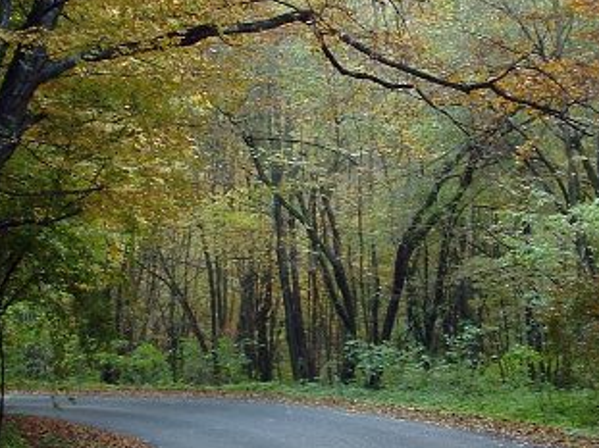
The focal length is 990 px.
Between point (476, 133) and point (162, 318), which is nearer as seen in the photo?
point (476, 133)

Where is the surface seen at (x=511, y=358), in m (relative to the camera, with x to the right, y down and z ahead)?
(4.91, 3.10, 23.04)

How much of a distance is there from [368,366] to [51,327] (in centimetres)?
1283

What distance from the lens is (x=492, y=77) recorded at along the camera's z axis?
37.3 ft

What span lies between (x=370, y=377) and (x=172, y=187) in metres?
14.7

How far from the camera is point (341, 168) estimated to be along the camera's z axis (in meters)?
31.7

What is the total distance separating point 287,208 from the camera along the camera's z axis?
29.4 meters

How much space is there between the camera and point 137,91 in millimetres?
13305

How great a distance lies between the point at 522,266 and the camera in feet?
66.0

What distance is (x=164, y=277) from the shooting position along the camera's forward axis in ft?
134

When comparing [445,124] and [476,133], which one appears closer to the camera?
[476,133]

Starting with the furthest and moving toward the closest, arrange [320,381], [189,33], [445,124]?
[320,381], [445,124], [189,33]

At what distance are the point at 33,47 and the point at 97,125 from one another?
1608mm

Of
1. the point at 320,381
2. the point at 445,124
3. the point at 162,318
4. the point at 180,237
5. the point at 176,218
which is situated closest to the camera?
the point at 176,218

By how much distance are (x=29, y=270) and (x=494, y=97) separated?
6.75 meters

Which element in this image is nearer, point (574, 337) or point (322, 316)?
point (574, 337)

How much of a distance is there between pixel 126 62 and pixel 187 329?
119ft

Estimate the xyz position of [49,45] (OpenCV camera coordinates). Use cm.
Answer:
(-269, -194, 1066)

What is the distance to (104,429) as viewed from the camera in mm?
19858

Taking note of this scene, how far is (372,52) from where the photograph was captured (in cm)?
1172

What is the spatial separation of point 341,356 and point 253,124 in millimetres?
8291

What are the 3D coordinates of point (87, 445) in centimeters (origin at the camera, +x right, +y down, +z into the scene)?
(-354, 369, 1701)

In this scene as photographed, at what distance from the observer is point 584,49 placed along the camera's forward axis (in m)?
21.8
